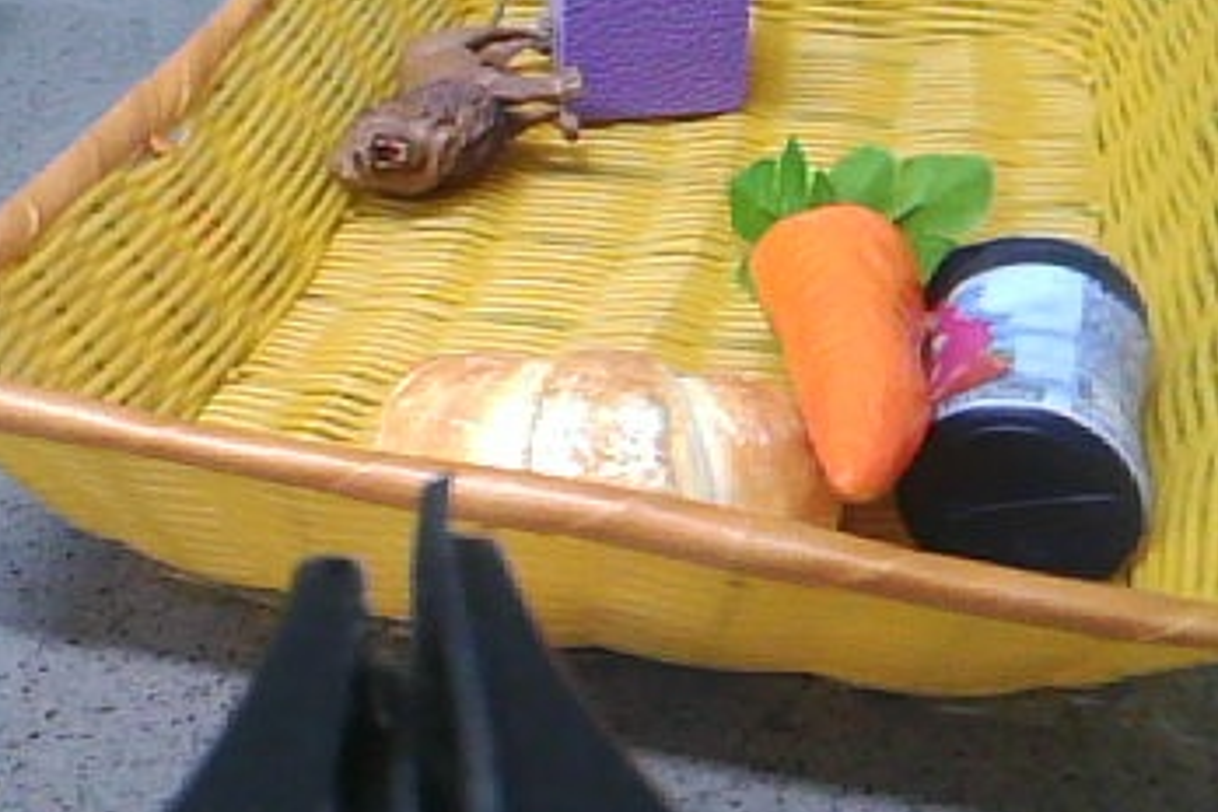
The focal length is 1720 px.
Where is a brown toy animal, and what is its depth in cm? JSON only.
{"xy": [435, 113], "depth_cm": 51.6}
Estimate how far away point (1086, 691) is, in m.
0.35
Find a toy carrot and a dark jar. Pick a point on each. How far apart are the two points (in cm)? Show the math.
Toy carrot: at (859, 330), depth ≈ 35.6 cm
Dark jar: at (1030, 404), depth ≈ 34.3 cm
Offset across the image ≈ 3.3 cm
Depth offset = 35.6 - 34.3 = 1.3 cm
Straight-line distance = sqrt(offset across the image^2 + depth offset^2) = sqrt(3.3^2 + 1.3^2) = 3.5 cm
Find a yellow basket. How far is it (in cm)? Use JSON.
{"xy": [138, 166], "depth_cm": 45.7}
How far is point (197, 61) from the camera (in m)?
0.50
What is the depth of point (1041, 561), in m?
0.35
